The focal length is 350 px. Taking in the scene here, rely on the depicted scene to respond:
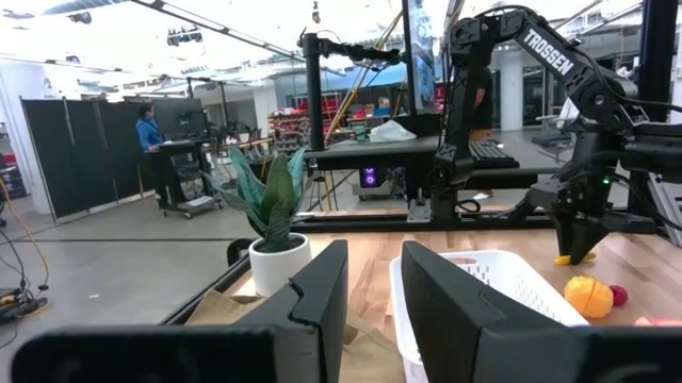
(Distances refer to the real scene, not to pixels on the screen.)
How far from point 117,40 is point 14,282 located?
3.371 metres

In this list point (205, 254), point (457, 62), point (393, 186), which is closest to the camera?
point (457, 62)

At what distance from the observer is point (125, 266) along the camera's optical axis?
104.95 inches

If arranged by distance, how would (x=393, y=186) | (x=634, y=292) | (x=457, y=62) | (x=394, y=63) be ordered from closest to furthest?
(x=634, y=292) < (x=457, y=62) < (x=394, y=63) < (x=393, y=186)

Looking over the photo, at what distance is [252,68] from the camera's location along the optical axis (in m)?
4.707

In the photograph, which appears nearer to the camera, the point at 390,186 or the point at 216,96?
the point at 390,186

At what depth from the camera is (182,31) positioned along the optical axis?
4.520m

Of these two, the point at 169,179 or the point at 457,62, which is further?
the point at 169,179

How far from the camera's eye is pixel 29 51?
397.2 centimetres

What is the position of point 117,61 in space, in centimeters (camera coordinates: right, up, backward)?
(-304.0, 180.3, -458.6)

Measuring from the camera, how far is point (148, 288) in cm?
226.9

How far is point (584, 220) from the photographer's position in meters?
0.491

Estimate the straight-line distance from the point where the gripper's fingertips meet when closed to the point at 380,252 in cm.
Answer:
56.3

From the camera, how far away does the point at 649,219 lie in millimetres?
452

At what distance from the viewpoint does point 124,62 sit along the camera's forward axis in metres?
4.621

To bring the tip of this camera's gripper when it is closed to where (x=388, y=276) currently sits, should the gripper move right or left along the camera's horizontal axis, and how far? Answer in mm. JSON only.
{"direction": "right", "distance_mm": 63}

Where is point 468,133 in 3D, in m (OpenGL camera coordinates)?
(0.244, 0.121, -0.676)

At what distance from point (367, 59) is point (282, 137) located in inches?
133.92

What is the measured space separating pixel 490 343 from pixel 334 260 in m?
0.044

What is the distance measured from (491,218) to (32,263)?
12.202ft

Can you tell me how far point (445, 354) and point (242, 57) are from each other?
5156mm

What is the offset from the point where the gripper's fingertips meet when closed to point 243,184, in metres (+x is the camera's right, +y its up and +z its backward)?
(-0.170, 0.036, -0.439)

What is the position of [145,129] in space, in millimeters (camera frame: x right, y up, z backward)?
(-2337, 777, -4031)

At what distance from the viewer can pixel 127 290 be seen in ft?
7.432

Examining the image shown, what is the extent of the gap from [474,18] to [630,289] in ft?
1.560

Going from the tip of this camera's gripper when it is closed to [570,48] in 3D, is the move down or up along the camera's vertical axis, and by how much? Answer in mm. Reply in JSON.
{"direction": "up", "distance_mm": 234}

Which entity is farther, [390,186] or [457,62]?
[390,186]
